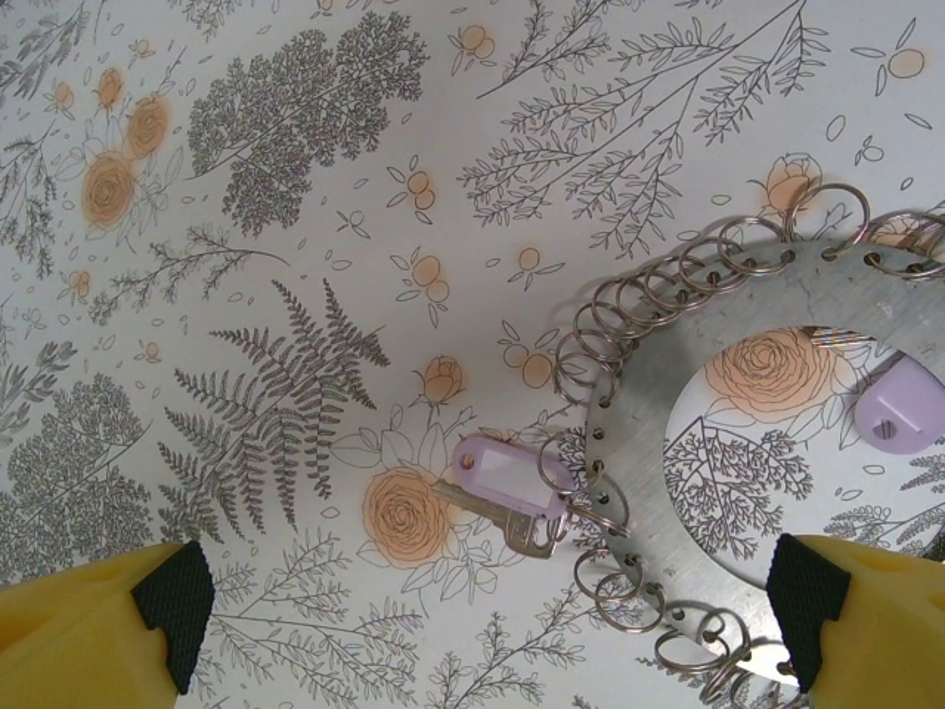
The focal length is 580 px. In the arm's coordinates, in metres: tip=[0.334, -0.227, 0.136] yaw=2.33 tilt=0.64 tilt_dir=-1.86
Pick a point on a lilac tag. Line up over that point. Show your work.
Lilac tag: at (496, 471)
Spot straight below the gripper: (601, 478)
Gap right in the picture: about -0.039 m
Gap up in the picture: about 0.003 m
Picture right, in the arm's axes = (cos(yaw), sin(yaw)) = (cos(2.33), sin(2.33)) = (-0.688, 0.725)
Picture up, in the arm's axes = (-sin(yaw), cos(yaw)) = (-0.725, -0.688)
Move = gap right * picture right + gap up * picture up = -0.039 * (-0.688, 0.725) + 0.003 * (-0.725, -0.688) = (0.025, -0.030) m
Target = tip + move = (0.334, -0.227) + (0.025, -0.030) = (0.359, -0.257) m
Distance to move = sqrt(0.025^2 + (-0.030)^2) = 0.039 m
Lined up before moving (within 0.02 m)? 0.039 >= 0.02, so no
